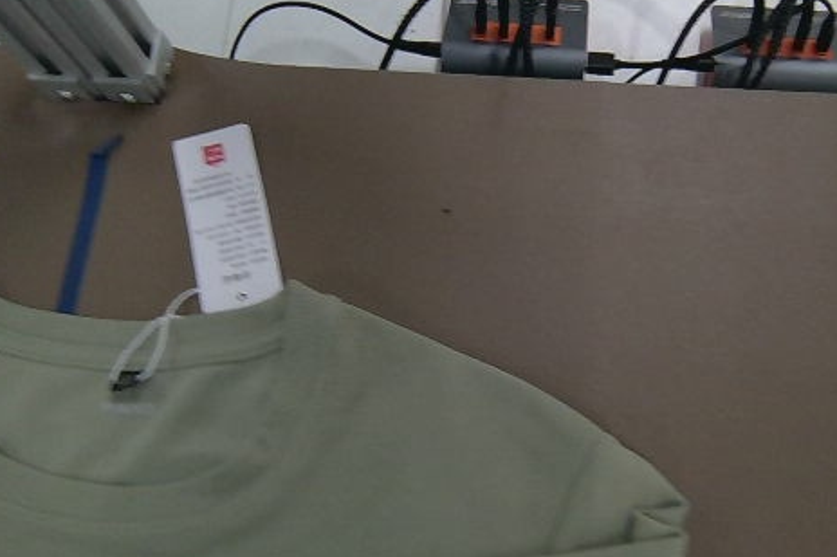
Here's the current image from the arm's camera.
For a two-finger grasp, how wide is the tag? 4.1 cm.
